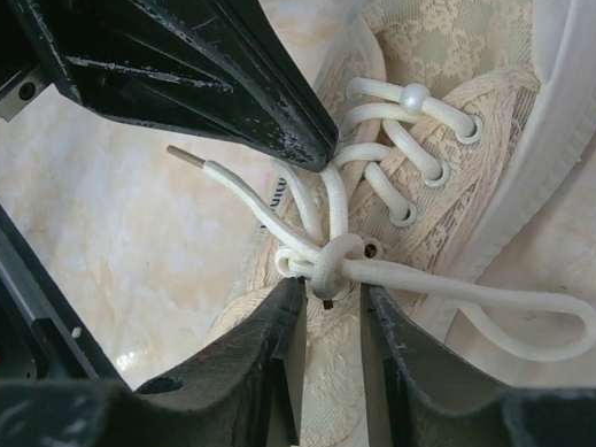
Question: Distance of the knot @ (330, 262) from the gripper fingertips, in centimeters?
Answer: 1.3

